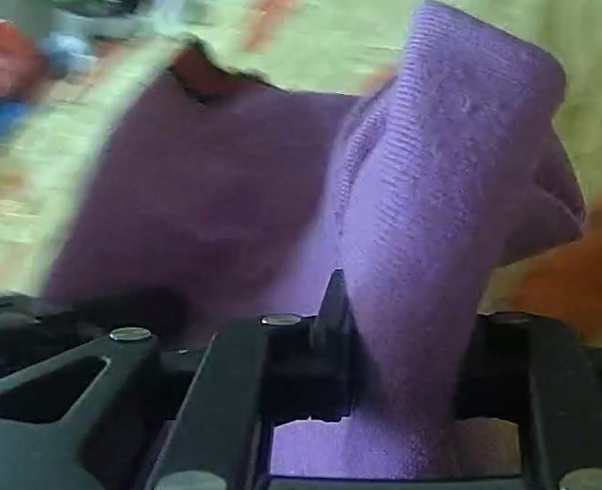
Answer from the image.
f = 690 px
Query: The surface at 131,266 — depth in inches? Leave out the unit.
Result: 9.8
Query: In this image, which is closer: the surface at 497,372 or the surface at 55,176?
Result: surface at 497,372
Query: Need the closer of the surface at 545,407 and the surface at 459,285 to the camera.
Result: surface at 545,407
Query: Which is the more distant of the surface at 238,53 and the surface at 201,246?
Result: surface at 238,53
